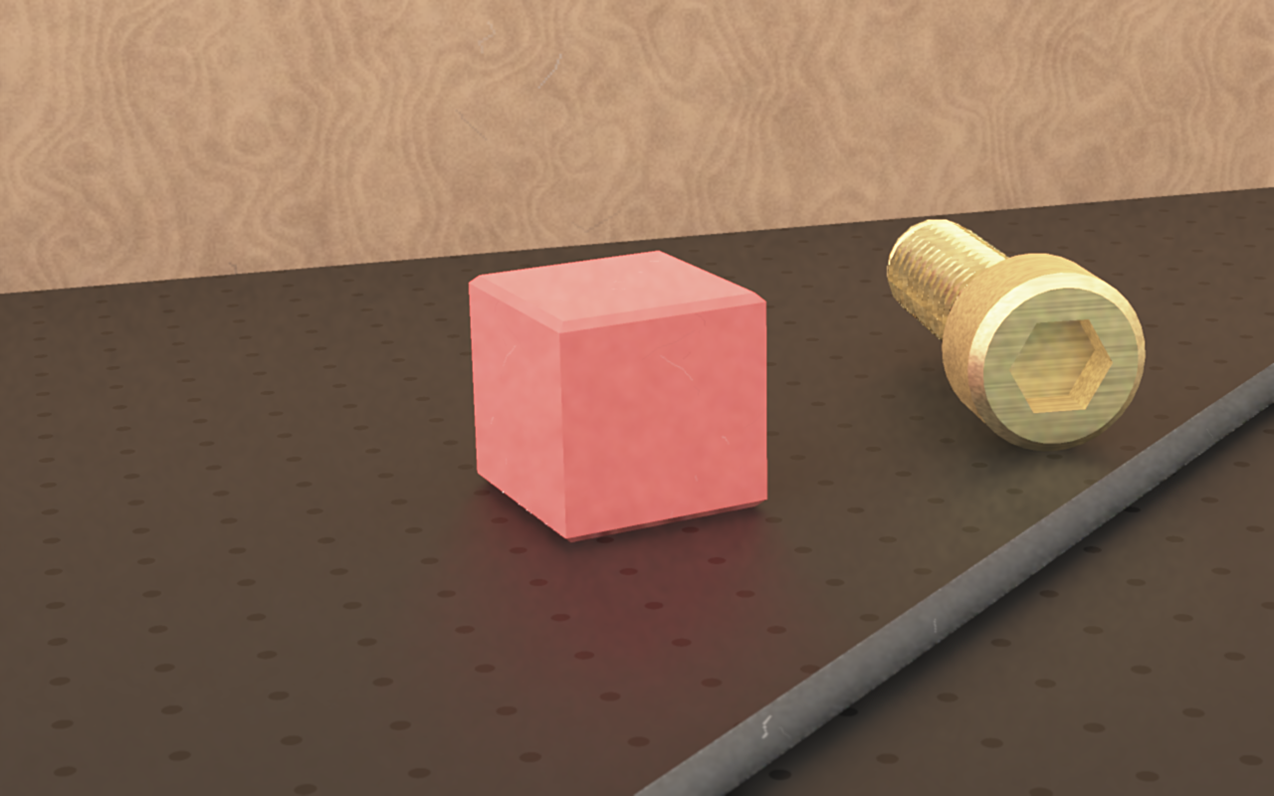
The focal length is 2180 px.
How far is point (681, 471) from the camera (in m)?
0.337
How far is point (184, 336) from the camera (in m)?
0.450
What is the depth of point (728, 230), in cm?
53.0
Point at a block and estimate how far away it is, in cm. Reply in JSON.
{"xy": [619, 392], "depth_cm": 32.8}
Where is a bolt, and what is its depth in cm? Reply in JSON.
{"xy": [1021, 334], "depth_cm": 35.9}
